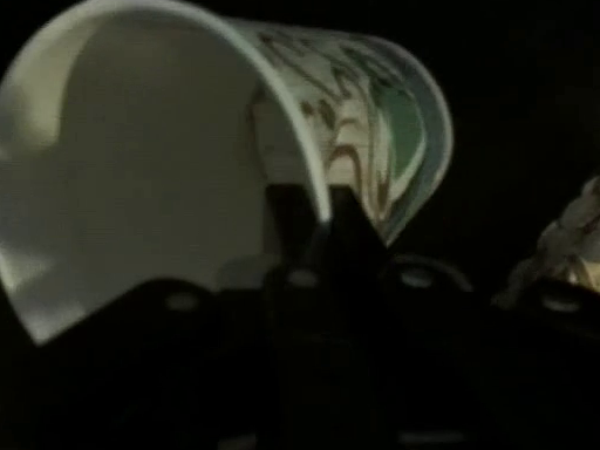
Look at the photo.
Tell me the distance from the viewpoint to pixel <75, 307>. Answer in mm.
Measured from the camera, pixel <75, 307> is 199 mm away.

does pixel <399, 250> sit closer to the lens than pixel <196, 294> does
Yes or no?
No.

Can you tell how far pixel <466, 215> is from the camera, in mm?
Relative to the camera, pixel <466, 215> sits at a depth of 353 mm.

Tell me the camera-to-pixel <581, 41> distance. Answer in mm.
Pixel <581, 41> sits 308 mm from the camera.

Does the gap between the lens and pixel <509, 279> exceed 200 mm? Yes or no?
Yes.

